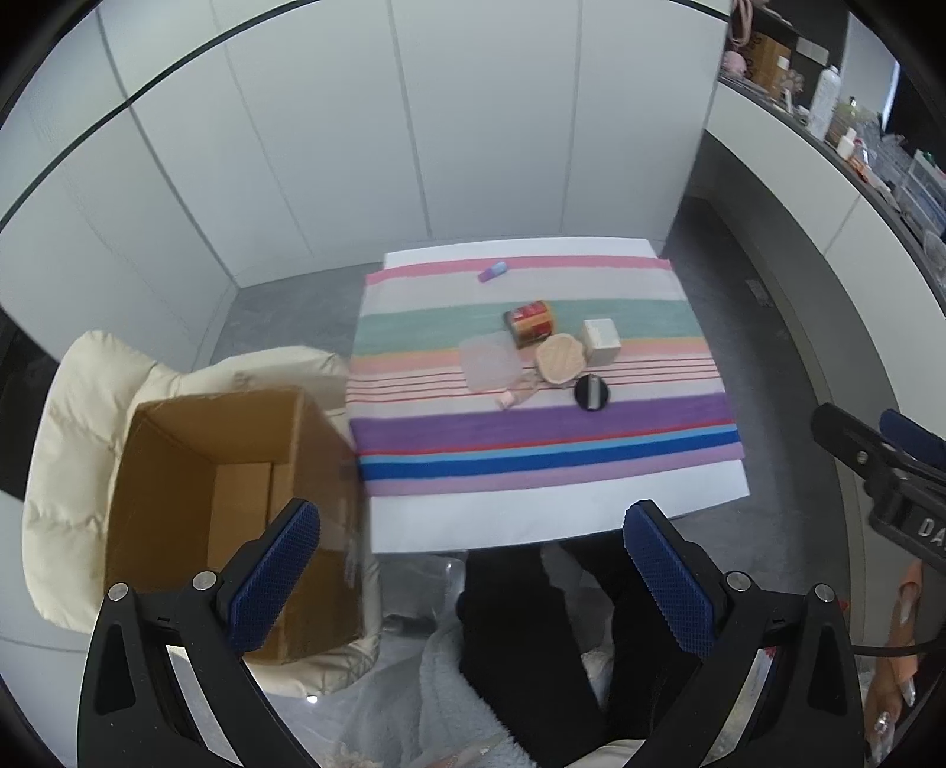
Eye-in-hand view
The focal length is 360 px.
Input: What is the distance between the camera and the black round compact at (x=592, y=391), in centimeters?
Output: 49.1 centimeters.
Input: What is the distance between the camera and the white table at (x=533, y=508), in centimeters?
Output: 44.2 centimeters.
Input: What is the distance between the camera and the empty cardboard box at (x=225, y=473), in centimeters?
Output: 51.7 centimeters.
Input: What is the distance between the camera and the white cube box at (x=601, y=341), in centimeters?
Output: 48.4 centimeters.
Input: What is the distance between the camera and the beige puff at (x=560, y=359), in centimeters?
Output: 48.6 centimeters.
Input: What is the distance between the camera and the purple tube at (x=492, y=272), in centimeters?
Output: 60.7 centimeters.
